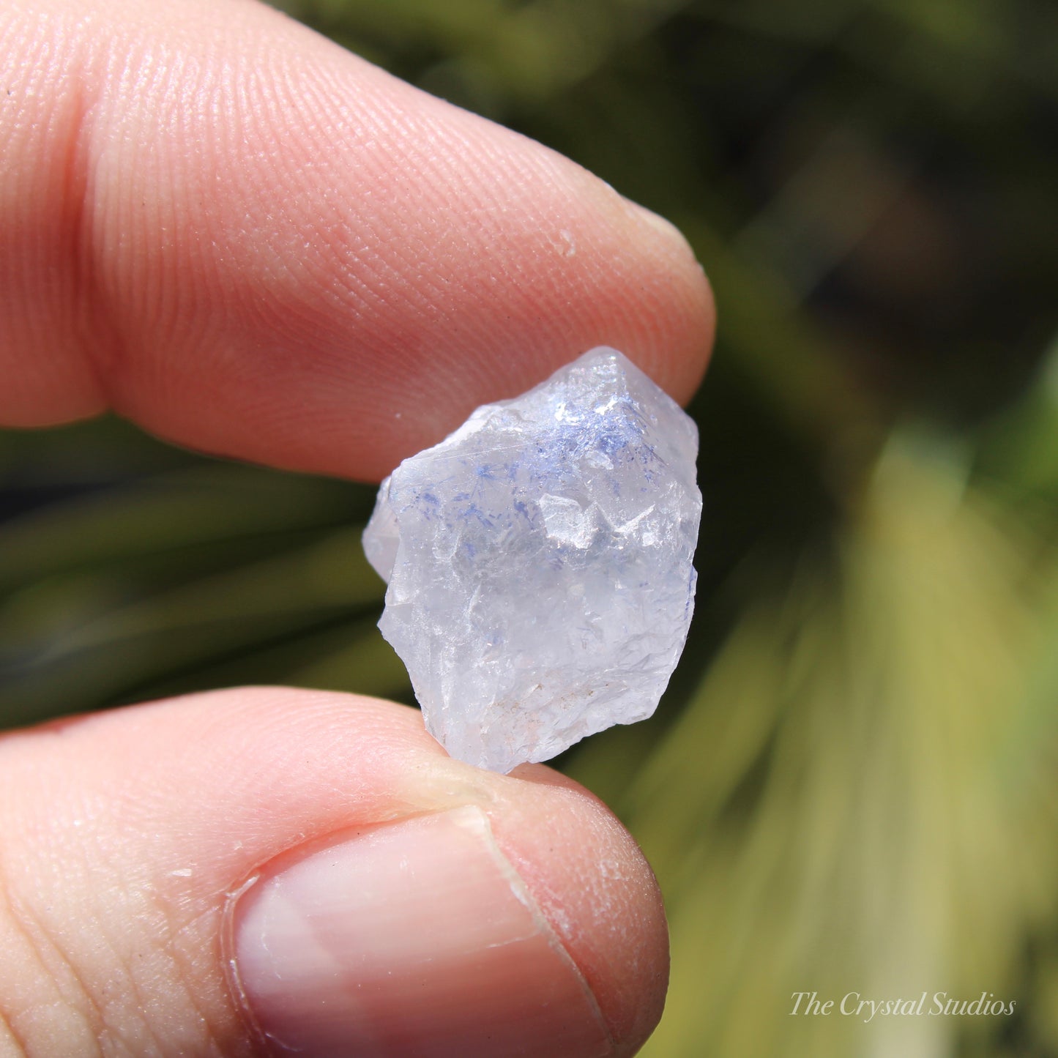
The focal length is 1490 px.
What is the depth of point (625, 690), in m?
0.07
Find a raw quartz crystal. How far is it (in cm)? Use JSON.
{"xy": [542, 564], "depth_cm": 6.5}
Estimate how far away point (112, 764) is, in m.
0.07
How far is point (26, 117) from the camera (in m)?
0.07
